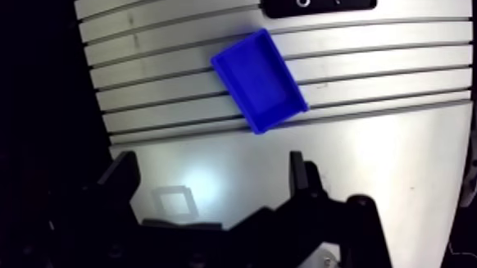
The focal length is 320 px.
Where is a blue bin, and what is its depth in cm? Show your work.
Location: (249, 65)
Edge pixels: (237, 44), (280, 121)
Span in the image = sqrt((280 - 237)^2 + (121 - 44)^2) = 88 px
Actual span ≈ 16.0 cm
Depth = focal length * actual span / span in the image = 320 * 16.0 / 88 = 58.2 cm
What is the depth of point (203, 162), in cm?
63.5
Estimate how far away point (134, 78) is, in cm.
57.5
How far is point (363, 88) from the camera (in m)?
0.58
